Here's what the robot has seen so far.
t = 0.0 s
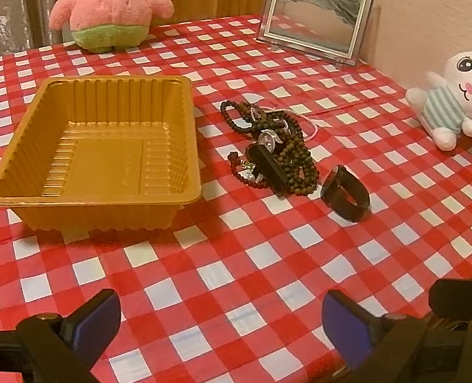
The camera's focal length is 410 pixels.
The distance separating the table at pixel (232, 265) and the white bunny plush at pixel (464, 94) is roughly 44.5 centimeters.
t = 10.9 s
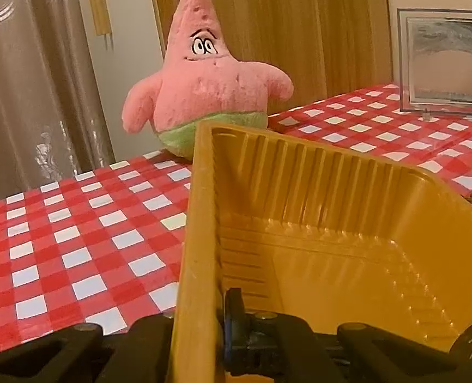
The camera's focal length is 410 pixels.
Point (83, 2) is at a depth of 109.8 centimeters.
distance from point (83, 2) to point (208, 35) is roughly 78.7 centimeters
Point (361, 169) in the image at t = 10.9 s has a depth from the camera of 31.0 centimeters.
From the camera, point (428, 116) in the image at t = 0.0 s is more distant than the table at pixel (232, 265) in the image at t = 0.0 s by 19.3 centimeters.
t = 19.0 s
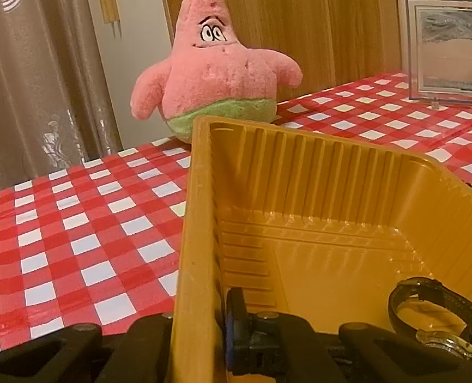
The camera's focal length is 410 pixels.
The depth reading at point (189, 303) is 11.9 centimeters.
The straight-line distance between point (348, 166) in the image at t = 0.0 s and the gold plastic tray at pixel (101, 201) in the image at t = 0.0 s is 32.3 centimeters.
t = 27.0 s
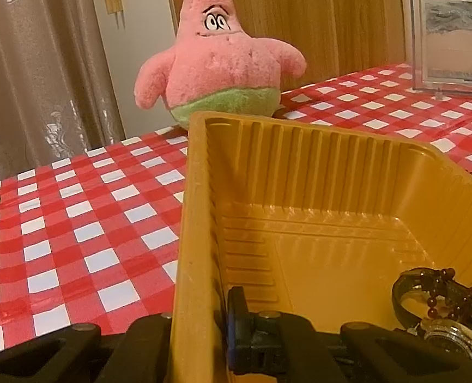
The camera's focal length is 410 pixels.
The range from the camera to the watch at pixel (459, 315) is 18.1 centimeters.
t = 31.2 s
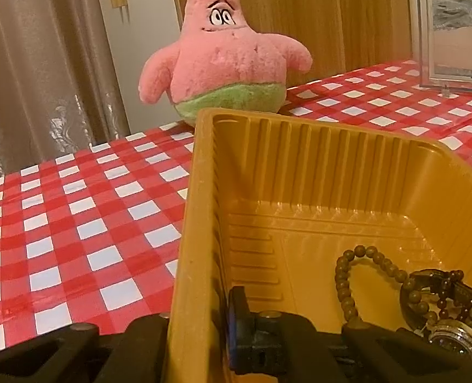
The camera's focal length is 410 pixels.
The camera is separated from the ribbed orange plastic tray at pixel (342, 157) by 32.0 centimeters.
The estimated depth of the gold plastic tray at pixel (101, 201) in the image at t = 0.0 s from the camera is 36.5 centimeters.
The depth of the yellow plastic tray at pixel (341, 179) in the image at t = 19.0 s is 32.7 centimeters.
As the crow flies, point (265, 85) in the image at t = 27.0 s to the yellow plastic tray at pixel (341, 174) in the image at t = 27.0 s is 25.5 centimeters.
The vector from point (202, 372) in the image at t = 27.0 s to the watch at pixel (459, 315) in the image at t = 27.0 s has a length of 15.3 centimeters.
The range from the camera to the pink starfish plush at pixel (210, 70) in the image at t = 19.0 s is 50.7 centimeters.
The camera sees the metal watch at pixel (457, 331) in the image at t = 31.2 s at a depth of 15.9 centimeters.
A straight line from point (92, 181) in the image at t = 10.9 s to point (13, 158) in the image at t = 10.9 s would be 96.3 centimeters long.
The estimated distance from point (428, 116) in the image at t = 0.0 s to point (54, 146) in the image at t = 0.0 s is 56.3 centimeters.
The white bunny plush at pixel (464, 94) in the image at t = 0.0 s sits 54.5 centimeters from the camera.
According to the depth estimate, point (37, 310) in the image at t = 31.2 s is 27.8 centimeters from the camera.
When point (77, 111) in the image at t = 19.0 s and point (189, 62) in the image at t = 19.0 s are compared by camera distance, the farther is point (77, 111) in the image at t = 19.0 s.
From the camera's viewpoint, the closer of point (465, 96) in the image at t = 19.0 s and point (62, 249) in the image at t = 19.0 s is point (62, 249) in the image at t = 19.0 s.
